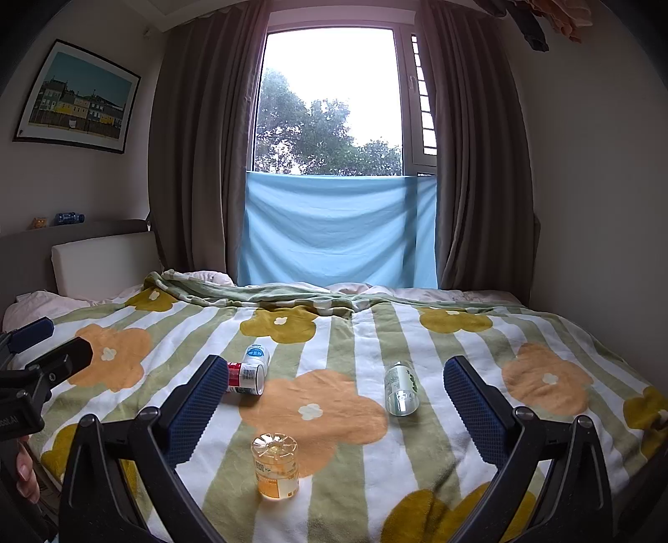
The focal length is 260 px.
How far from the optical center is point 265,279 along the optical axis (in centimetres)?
135.1

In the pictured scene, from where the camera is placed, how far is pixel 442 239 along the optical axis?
3.858 feet

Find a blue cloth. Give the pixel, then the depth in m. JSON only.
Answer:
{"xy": [338, 230], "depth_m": 1.304}

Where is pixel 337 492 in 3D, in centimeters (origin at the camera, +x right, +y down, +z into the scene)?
(0.4, 27.0, 25.4)

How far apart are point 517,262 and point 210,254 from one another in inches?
62.15

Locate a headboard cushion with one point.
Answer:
(105, 263)

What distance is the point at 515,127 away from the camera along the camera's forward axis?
92.4 centimetres

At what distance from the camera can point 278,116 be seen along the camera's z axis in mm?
1179

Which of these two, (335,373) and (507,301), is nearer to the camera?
(335,373)

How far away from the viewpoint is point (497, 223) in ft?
3.613

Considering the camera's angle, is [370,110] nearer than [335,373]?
No

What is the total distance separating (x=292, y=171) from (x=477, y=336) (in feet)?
3.787

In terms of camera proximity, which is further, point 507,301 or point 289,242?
point 289,242

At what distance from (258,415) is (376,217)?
1.129 meters

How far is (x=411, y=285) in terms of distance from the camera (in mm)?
1383

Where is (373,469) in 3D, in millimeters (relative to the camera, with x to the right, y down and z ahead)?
(55, 260, 290)

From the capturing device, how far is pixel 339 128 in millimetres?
1212

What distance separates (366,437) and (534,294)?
1.245m

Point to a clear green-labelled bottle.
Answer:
(401, 389)

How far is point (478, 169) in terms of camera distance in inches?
40.76
